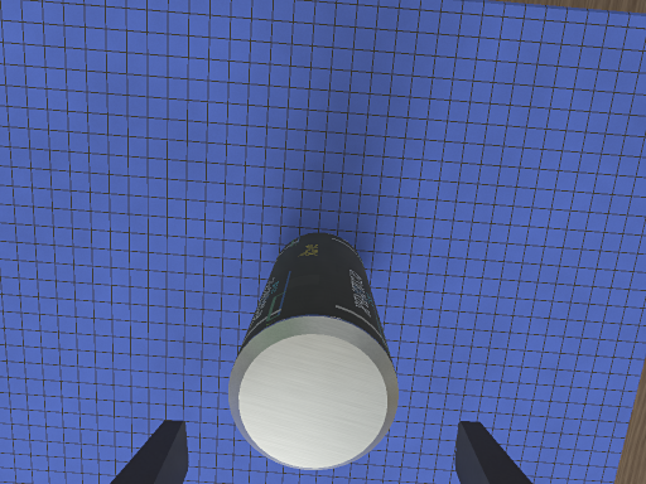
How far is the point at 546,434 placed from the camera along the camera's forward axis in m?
0.29

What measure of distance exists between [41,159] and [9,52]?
56 millimetres

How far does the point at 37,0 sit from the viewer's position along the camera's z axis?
24.0 cm

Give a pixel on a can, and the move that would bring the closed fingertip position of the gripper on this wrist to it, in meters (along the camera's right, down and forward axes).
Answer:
(314, 361), offset (-0.002, -0.017, 0.017)

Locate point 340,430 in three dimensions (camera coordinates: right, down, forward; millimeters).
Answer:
(5, 58, 143)

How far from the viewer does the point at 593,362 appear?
283 millimetres

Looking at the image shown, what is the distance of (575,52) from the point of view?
0.24 meters

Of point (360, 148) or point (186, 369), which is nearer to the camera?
point (360, 148)

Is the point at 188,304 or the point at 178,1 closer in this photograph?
the point at 178,1

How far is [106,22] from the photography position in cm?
24.2

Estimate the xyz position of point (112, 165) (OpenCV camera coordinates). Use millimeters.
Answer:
(-116, -42, 258)

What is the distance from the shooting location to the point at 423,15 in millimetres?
241

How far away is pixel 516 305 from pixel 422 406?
8.5 cm

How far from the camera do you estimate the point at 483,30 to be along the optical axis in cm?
24.2

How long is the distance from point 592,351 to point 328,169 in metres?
0.19

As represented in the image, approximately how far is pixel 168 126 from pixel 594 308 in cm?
26.6

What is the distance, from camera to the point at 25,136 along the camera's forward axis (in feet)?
0.84

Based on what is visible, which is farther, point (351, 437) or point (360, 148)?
point (360, 148)
